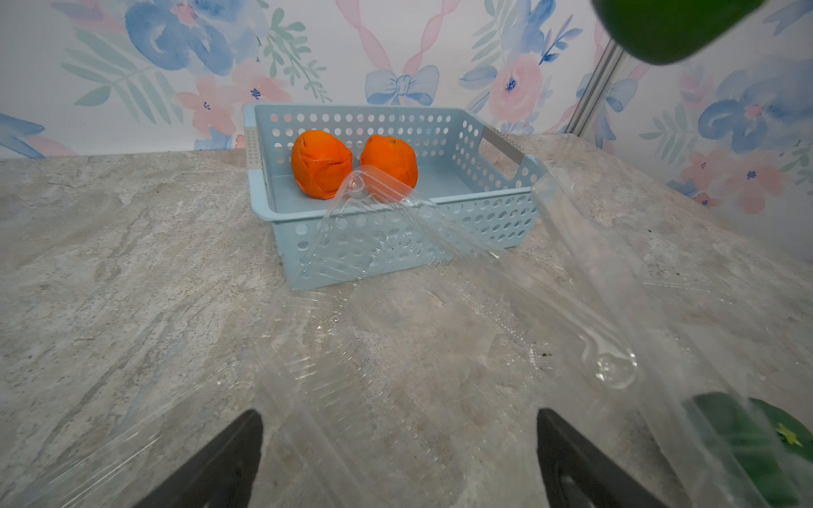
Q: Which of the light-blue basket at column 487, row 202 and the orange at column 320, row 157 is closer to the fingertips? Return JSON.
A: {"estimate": "light-blue basket"}
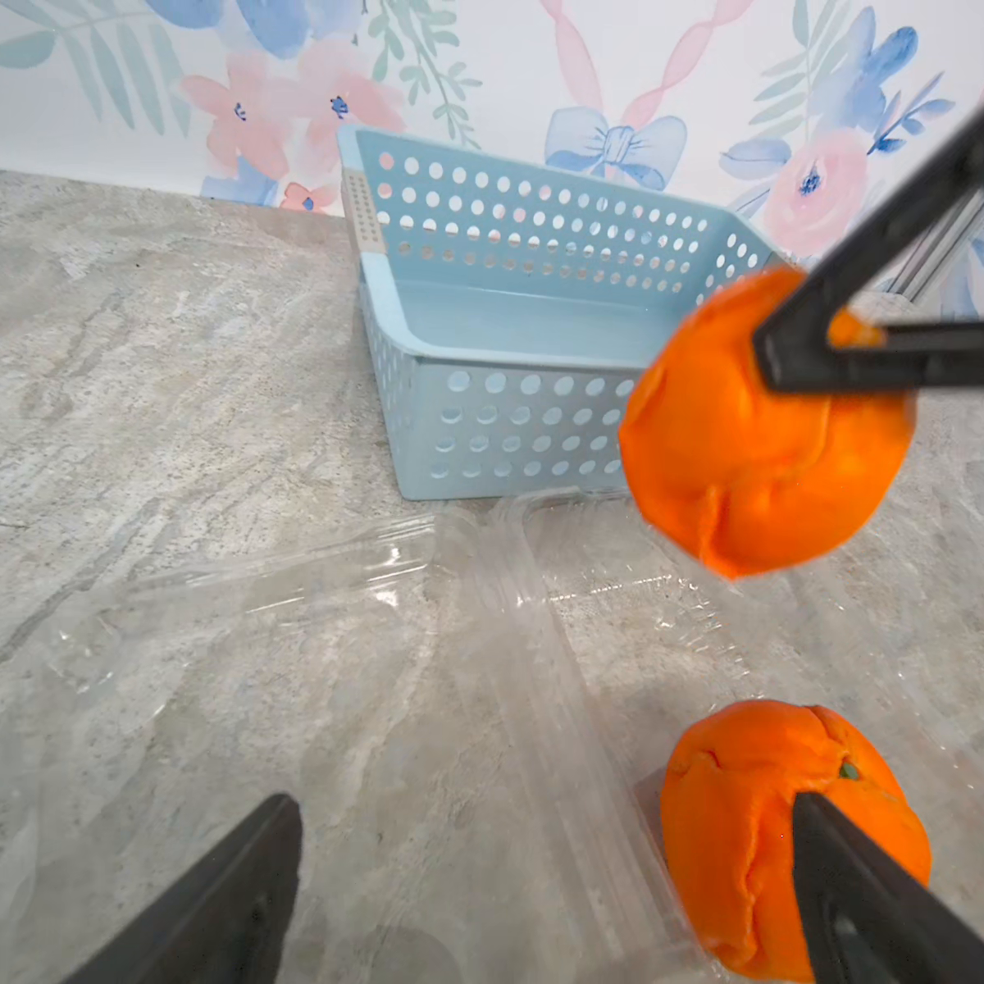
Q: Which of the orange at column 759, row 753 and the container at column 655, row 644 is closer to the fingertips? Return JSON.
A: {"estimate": "orange"}
